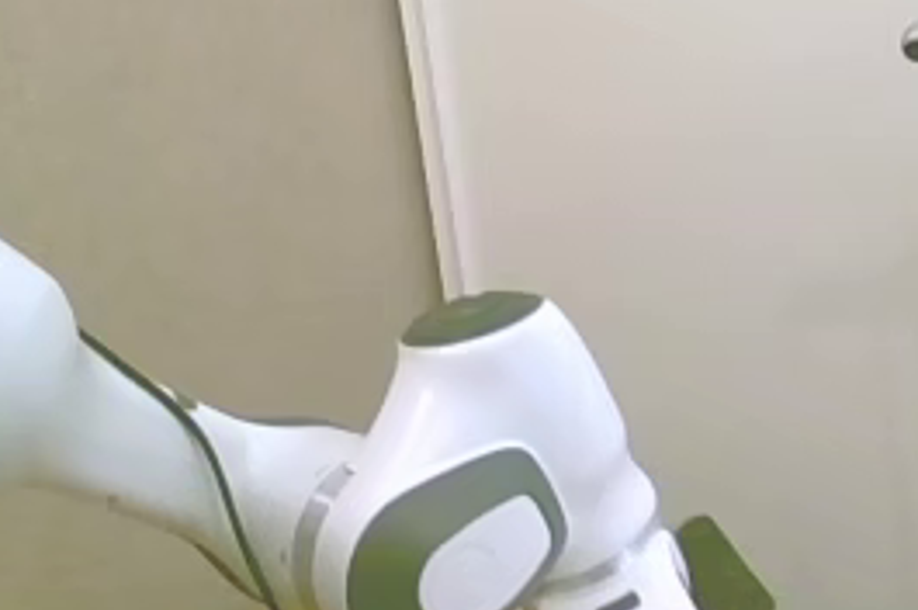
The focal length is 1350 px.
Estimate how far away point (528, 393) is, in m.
0.61
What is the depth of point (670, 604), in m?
0.63
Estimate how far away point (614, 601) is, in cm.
64.5
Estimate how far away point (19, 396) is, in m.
0.46
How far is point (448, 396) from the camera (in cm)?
59.6
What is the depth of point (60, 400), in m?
0.49
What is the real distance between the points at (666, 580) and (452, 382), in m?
0.14
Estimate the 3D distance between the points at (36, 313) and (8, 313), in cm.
1.2
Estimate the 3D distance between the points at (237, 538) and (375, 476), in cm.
10.3
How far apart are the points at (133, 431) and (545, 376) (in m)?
0.19
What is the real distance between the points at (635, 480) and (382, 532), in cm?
14.5
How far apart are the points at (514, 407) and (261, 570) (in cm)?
14.7
